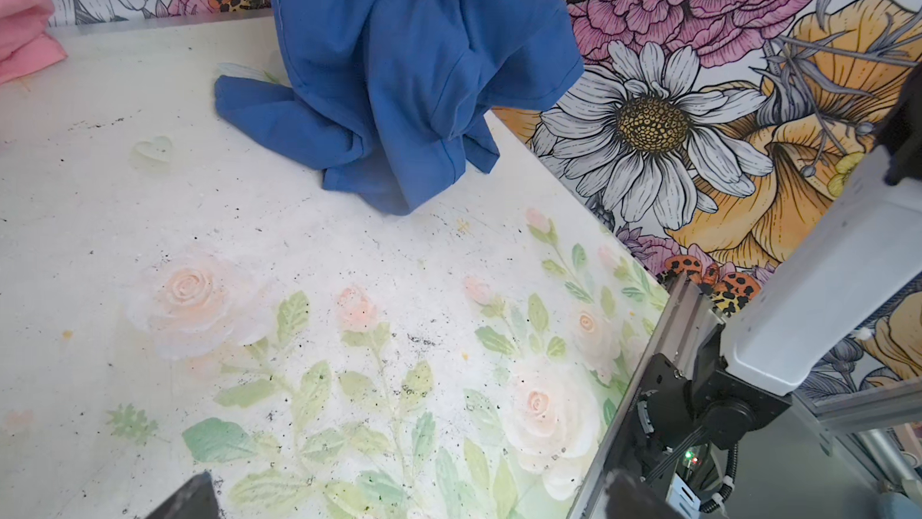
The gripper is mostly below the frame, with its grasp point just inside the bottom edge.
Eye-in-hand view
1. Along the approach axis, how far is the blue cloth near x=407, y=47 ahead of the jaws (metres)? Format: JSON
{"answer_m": 0.354}
